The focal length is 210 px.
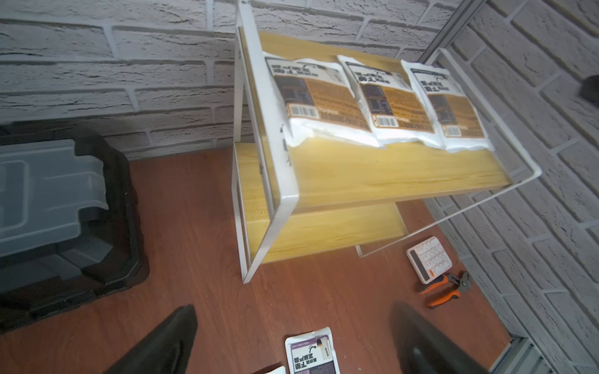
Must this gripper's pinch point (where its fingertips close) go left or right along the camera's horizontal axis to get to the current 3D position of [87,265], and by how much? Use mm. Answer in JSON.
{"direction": "left", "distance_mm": 229}

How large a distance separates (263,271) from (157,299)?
189 millimetres

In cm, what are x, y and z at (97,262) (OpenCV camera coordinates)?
(-22.2, 7.5, 23.6)

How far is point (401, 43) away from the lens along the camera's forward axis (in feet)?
1.737

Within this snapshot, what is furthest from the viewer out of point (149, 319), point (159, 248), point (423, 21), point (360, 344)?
point (423, 21)

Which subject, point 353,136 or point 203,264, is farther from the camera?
point 203,264

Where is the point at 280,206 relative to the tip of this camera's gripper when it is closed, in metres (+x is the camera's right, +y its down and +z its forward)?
(-0.009, -0.042, 0.030)

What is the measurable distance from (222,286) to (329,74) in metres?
0.385

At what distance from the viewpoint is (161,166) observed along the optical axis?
0.473m

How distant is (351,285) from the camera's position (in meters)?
0.481

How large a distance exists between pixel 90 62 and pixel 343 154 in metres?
0.392

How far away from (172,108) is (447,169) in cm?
46.9

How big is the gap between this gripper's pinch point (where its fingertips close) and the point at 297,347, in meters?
0.372

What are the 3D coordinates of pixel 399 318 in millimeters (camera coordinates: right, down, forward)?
(45, 51, 89)

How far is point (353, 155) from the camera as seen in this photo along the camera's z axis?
0.606 ft

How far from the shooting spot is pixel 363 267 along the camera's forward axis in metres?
0.509

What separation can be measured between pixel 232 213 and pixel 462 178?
1.346 feet

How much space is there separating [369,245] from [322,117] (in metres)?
0.460

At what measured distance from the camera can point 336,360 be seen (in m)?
0.403

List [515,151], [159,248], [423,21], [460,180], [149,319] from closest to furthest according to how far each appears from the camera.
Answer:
[460,180]
[515,151]
[149,319]
[159,248]
[423,21]

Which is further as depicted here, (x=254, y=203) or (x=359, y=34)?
(x=359, y=34)

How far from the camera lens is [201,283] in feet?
1.304

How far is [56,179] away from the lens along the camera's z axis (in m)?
0.246

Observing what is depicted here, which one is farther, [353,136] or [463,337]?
[463,337]

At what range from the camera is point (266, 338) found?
0.390 metres

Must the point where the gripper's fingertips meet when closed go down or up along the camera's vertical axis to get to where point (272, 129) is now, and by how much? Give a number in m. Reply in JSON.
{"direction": "up", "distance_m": 0.089}

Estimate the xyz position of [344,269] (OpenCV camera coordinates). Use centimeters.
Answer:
(11.7, 17.0, 49.4)
